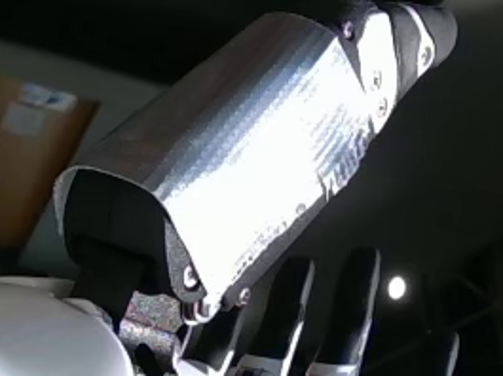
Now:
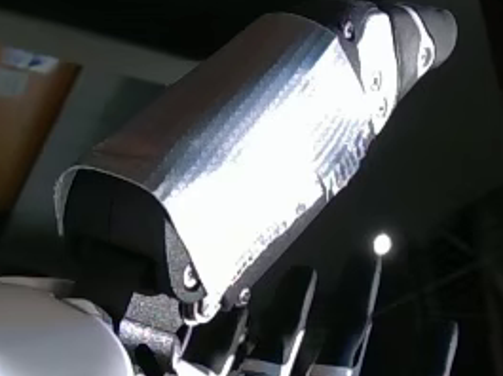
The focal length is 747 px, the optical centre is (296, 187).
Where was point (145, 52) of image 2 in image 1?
[164, 90]
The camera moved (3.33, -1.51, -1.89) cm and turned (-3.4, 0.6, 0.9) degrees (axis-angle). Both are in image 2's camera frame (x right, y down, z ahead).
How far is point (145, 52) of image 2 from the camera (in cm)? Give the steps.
In image 1: (164, 90)
Lens distortion: small
Corrected for the turn = (164, 90) rotated by (3.4, -0.6, -0.9) degrees = (153, 46)
Parallax in x = 153 - 145 = 8 px, too small to triangulate
Estimated depth ~ 305.4 cm
